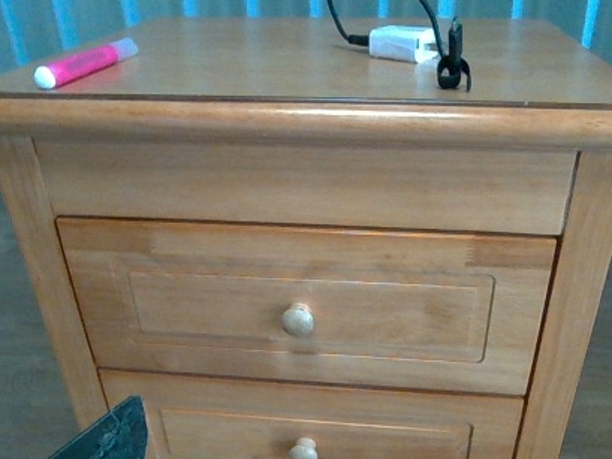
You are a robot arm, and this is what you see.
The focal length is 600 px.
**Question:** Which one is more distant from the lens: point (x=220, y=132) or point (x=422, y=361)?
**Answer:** Point (x=422, y=361)

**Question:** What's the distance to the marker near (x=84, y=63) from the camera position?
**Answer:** 46.4 centimetres

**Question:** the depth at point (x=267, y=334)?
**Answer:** 47.9 centimetres

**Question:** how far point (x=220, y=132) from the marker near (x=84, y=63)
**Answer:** 14.3 centimetres

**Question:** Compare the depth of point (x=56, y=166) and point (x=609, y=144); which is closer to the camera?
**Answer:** Point (x=609, y=144)

